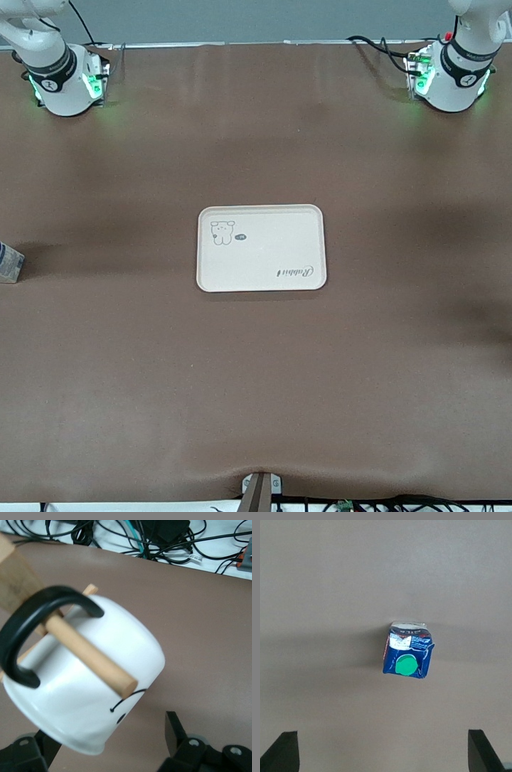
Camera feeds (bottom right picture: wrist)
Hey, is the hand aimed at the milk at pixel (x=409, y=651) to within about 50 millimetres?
yes
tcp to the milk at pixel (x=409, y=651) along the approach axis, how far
270 millimetres
